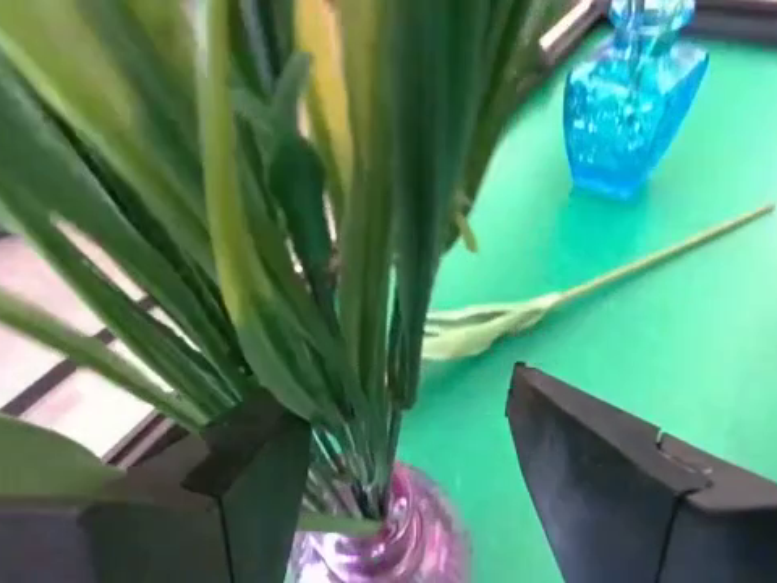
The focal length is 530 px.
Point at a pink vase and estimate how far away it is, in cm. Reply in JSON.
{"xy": [420, 551], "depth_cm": 15.7}
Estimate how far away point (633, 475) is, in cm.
6.4
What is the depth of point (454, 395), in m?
0.297
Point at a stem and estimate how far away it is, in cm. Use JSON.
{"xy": [726, 227], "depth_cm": 34.7}
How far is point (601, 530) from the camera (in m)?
0.072
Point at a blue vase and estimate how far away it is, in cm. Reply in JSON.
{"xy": [632, 88], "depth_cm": 32.1}
